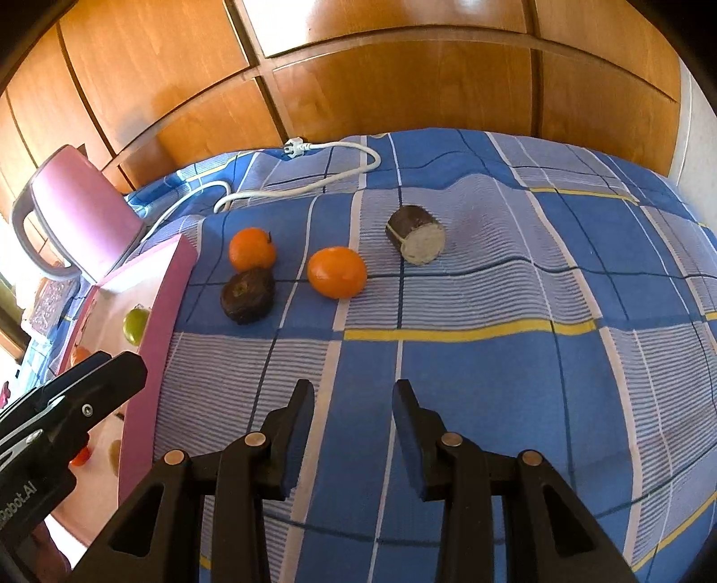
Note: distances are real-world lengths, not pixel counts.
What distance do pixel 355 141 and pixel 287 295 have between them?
24.7 cm

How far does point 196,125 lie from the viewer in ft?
1.055

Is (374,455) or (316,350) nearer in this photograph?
(374,455)

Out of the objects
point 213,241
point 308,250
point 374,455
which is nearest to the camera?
point 374,455

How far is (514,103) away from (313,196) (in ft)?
1.065

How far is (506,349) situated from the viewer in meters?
0.129

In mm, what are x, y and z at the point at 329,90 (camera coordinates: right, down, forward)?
(-31, -306, 287)

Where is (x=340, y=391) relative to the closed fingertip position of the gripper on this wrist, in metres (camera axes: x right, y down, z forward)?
(-0.007, 0.005, 0.012)

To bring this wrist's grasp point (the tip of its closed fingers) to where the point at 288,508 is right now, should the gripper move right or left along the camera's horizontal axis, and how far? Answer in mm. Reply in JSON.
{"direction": "left", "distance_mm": 32}

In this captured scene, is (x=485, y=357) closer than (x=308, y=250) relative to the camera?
Yes

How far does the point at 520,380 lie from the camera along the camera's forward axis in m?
0.118

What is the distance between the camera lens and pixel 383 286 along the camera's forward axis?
0.178 metres

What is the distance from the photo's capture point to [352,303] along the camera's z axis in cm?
17.6

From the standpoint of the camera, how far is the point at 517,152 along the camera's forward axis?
0.244 m

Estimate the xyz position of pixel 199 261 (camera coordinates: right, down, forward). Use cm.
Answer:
(-15.6, -5.3, 24.8)

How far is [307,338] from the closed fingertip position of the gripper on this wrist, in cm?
5.2

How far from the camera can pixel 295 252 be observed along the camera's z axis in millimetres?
215

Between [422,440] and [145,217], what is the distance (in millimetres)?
575

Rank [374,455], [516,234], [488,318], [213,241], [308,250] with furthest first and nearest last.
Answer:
[213,241] > [308,250] > [516,234] > [488,318] > [374,455]

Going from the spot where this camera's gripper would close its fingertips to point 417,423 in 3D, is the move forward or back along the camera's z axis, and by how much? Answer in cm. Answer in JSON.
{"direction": "back", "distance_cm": 4.3}

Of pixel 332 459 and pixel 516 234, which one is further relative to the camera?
pixel 516 234

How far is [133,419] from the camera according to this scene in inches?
4.86

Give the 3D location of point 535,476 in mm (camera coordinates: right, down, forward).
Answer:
(51, 45, 54)

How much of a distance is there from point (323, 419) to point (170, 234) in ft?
0.950

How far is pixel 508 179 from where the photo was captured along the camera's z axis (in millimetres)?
215

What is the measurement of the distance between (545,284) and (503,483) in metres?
0.133

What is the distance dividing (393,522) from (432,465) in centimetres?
5.4
